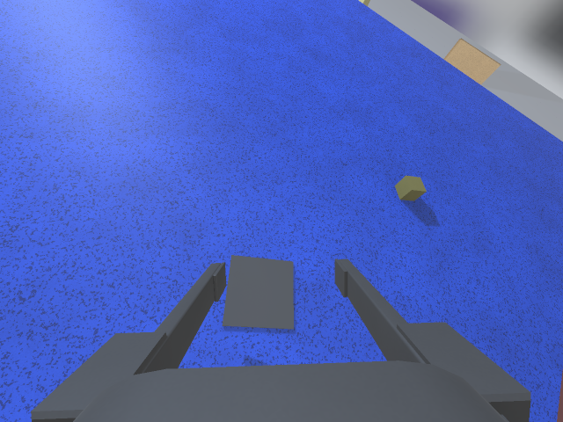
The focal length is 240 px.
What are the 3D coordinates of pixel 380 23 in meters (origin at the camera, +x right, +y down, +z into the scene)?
(0.234, -0.444, 0.579)

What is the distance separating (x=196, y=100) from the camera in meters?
0.29

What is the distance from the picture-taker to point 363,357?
19.1cm

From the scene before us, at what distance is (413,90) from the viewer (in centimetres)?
44.4

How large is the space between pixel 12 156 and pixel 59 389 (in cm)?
23.2

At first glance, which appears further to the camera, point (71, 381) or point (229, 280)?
point (229, 280)

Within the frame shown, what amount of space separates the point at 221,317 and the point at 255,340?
30 mm

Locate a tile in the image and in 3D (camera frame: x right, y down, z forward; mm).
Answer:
(259, 294), at (-17, 66, 193)

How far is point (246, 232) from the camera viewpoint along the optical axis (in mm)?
219

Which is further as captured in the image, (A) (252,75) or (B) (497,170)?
(B) (497,170)

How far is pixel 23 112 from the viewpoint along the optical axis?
8.76 inches

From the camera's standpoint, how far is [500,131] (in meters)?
0.45

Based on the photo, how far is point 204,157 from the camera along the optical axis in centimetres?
24.9

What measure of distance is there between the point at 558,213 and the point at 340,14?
0.55 metres

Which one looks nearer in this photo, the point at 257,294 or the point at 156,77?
the point at 257,294

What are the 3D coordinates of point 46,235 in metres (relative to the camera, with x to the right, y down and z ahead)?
(-0.171, 0.018, 0.177)

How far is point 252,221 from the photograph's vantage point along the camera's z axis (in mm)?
226

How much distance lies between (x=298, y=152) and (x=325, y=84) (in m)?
0.16

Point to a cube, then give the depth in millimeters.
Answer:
(410, 188), 276 millimeters
